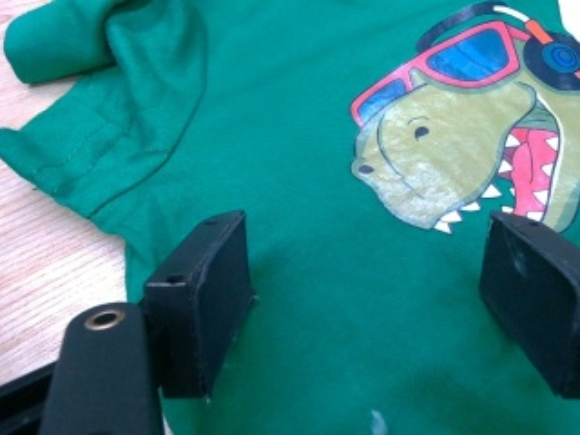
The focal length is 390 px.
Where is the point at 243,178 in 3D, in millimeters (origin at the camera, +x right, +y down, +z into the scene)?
(-14, -12, 120)

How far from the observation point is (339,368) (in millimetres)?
92

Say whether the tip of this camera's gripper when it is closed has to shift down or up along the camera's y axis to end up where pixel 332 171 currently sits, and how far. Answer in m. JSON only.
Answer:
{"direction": "up", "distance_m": 0.021}

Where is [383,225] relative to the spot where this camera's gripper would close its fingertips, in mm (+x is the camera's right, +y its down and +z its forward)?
(6, -4, -1)

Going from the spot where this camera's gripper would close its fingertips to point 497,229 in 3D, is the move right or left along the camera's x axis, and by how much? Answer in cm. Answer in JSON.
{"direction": "right", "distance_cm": 2.3}

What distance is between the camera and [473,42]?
0.143m

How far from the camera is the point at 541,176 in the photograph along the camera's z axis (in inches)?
4.48

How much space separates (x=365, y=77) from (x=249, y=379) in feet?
0.348

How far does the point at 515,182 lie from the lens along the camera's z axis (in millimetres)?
114

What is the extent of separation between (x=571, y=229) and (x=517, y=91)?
5.6 centimetres

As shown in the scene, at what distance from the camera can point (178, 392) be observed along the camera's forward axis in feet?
0.227

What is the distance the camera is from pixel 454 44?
5.66 inches

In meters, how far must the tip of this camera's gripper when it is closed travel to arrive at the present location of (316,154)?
0.031

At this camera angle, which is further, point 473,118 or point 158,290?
point 473,118

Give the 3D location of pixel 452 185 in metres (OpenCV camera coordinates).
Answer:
(0.049, -0.010, 0.114)

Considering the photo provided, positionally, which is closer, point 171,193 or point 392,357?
point 392,357

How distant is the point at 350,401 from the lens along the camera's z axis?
0.289 ft

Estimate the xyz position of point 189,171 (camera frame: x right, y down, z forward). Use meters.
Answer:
(-0.030, -0.014, 0.122)

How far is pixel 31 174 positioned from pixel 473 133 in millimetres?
134

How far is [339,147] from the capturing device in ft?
0.407

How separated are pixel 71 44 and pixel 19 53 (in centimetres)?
1.9

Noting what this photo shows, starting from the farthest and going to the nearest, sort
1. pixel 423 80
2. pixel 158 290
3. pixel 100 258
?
1. pixel 423 80
2. pixel 100 258
3. pixel 158 290

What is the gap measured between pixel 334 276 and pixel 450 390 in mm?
39

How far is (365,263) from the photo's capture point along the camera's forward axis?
4.12 inches

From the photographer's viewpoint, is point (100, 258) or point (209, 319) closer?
point (209, 319)

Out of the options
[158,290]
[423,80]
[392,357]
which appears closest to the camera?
[158,290]
